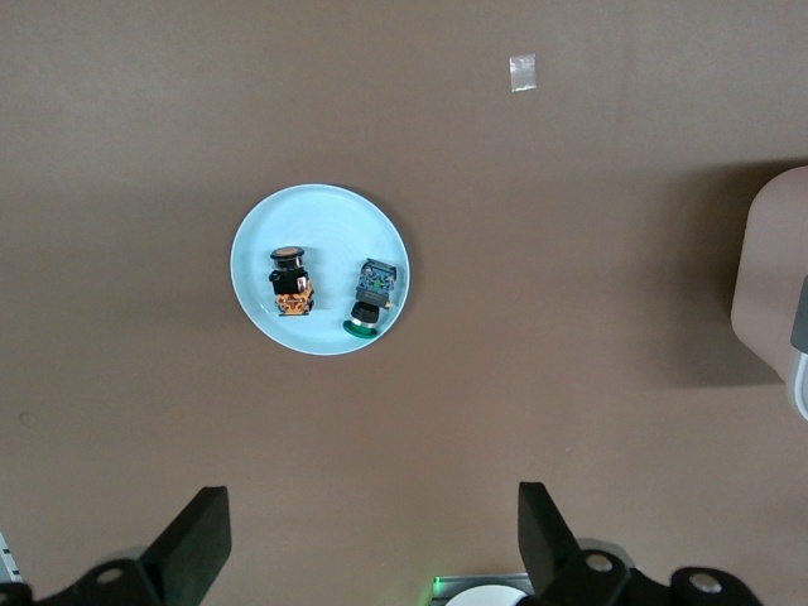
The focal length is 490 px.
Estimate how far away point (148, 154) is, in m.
0.48
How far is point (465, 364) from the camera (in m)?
0.56
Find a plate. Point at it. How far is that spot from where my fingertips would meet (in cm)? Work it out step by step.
Where the fingertips would meet: pixel (377, 493), depth ≈ 16.4 cm
Plate: pixel (341, 230), depth ≈ 50.5 cm
Forward = object depth - fingertip depth = 50.5 - 16.4 = 34.1 cm
Right of the fingertips ≈ -5.8 cm
Down from the fingertips ≈ -14.3 cm
Total distance = √(forward² + right² + down²) = √(34.1² + (-5.8)² + (-14.3)²) = 37.4 cm
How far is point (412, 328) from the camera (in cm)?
54.6
